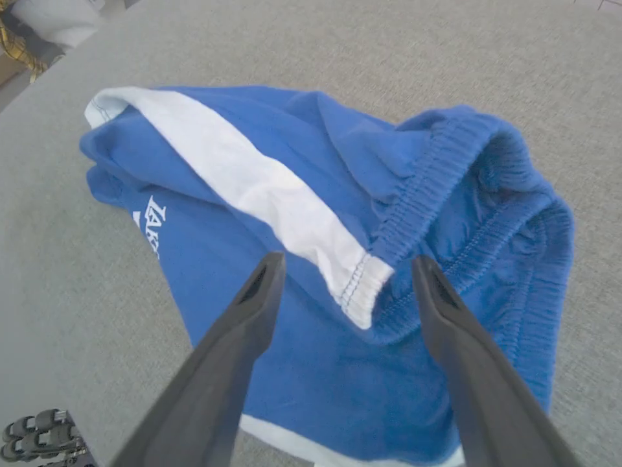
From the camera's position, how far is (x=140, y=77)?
1.033ft

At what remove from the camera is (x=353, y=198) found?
0.15 m

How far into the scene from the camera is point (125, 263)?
0.22 metres

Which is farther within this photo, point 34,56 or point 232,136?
point 34,56

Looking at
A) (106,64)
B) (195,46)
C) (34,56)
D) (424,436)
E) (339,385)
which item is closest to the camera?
(424,436)

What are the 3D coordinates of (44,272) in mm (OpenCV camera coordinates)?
(-200, 29, 251)

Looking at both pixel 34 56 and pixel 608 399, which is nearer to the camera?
pixel 608 399

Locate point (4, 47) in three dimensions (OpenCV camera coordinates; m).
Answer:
(-0.993, -0.604, 1.049)

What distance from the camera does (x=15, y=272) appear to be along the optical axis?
26.5cm

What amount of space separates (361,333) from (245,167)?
10.4 cm

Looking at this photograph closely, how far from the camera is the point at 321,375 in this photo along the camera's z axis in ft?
0.47

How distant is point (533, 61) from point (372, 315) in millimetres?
217

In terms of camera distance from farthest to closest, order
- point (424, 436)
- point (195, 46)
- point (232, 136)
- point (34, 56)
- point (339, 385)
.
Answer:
1. point (34, 56)
2. point (195, 46)
3. point (232, 136)
4. point (339, 385)
5. point (424, 436)

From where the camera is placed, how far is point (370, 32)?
260 millimetres

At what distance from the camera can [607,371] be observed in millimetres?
122

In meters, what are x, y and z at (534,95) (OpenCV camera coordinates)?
(0.144, -0.090, 0.193)

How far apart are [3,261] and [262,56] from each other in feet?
0.91

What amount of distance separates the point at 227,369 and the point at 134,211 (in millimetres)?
186

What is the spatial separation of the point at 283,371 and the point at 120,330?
12.0 cm

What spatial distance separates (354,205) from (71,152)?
0.28 meters

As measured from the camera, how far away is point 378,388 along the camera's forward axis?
131mm

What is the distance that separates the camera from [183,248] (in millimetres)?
197

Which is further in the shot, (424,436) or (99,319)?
(99,319)
